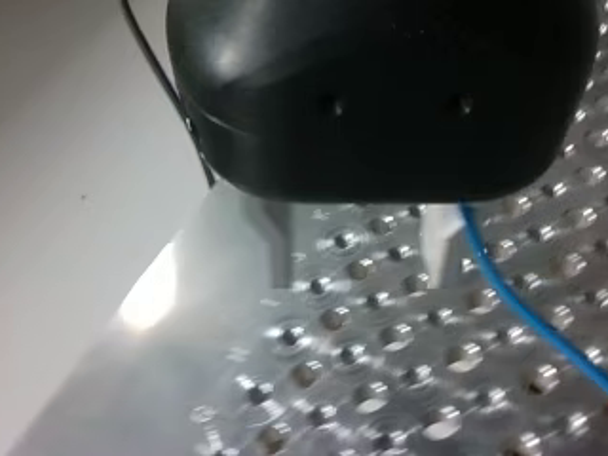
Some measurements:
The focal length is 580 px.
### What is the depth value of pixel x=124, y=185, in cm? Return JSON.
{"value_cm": 130.8}

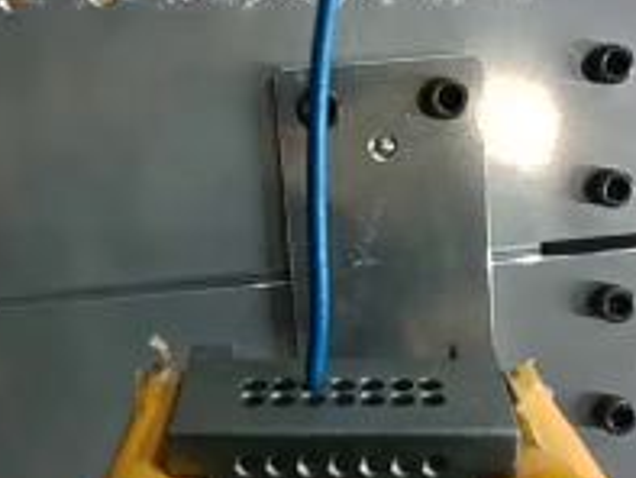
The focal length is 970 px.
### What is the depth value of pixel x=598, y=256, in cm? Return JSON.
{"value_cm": 24.7}

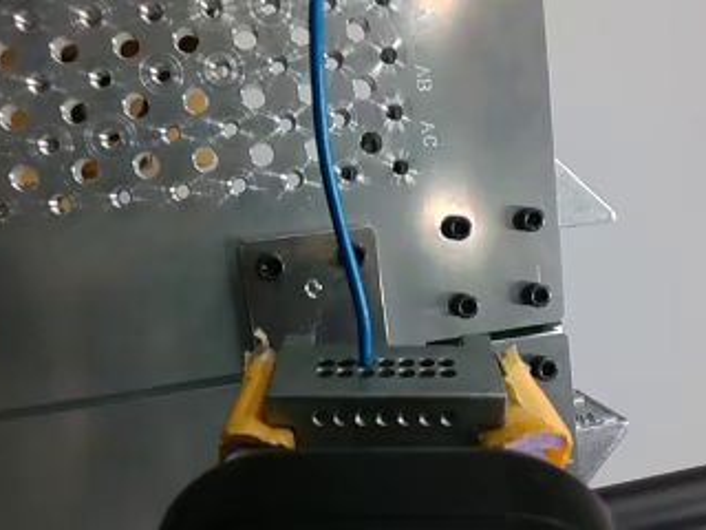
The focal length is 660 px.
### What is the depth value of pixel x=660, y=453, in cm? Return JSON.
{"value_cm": 32.2}

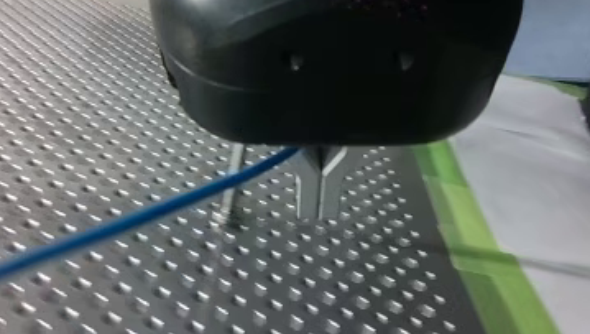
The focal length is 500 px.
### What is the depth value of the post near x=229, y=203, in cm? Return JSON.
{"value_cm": 31.3}

